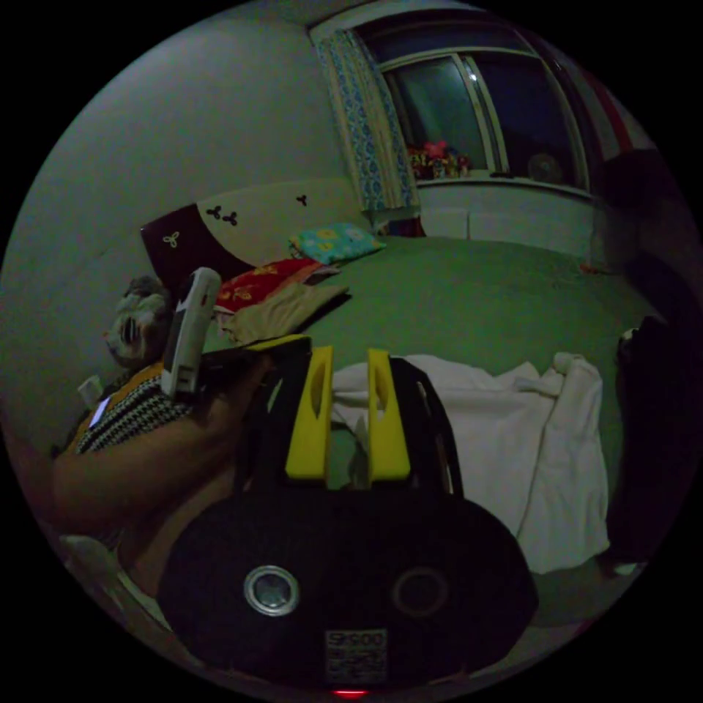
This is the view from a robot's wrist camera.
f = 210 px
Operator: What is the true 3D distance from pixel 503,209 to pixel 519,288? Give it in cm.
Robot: 103.7 centimeters
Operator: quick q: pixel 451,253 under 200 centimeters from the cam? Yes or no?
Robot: Yes
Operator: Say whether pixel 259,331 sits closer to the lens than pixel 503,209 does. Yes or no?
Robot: Yes
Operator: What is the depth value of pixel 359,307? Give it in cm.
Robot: 60.8 centimeters
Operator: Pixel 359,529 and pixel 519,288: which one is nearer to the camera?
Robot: Pixel 359,529
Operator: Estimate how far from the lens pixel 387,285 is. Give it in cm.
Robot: 70.9 centimeters
